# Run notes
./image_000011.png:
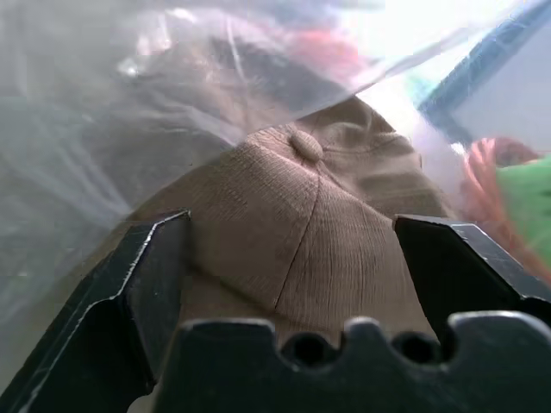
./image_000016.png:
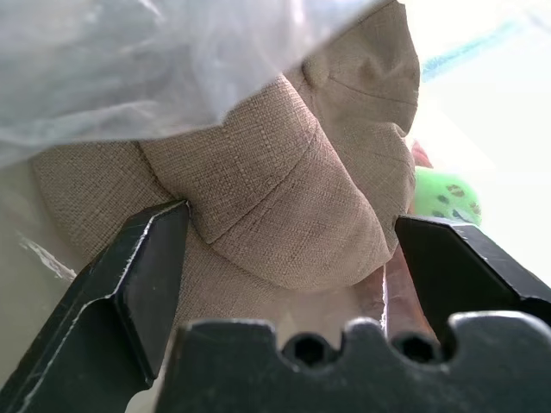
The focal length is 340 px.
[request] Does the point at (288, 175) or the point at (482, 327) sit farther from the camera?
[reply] The point at (288, 175).
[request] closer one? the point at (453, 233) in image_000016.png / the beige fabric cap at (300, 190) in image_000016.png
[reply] The point at (453, 233) in image_000016.png.
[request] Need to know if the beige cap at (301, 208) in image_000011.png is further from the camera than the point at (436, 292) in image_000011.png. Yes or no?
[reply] Yes.
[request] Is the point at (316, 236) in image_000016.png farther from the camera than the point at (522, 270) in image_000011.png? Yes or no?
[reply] Yes.
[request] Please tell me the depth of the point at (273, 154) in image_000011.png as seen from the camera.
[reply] About 118 millimeters.
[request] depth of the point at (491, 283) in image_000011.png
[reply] About 65 millimeters.
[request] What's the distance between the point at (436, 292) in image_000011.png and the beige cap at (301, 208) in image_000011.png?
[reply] About 47 millimeters.
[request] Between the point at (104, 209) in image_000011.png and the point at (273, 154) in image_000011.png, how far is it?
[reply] About 56 millimeters.
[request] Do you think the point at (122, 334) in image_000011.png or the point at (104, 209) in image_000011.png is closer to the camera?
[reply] The point at (122, 334) in image_000011.png.
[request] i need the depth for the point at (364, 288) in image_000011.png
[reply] About 114 millimeters.
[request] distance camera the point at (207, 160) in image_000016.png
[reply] About 99 millimeters.
